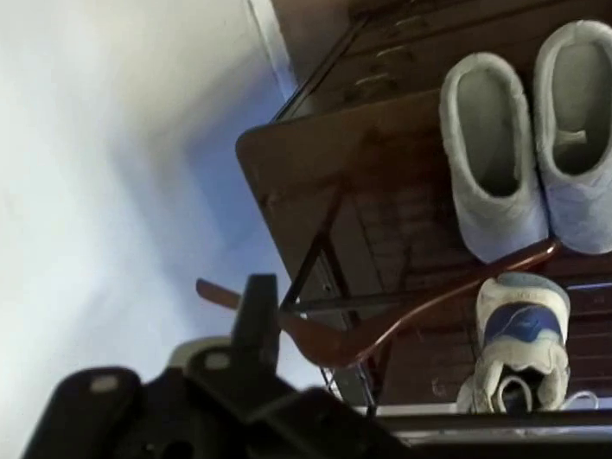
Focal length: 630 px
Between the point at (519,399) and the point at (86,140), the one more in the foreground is the point at (519,399).
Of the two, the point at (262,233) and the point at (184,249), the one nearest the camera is the point at (184,249).
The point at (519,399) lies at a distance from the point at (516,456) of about 54.8 centimetres.
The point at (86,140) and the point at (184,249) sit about 25.8 centimetres from each other.
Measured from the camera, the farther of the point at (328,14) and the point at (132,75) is the point at (328,14).
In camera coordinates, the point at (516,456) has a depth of 9.1 centimetres.
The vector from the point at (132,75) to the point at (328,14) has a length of 59.3 centimetres.
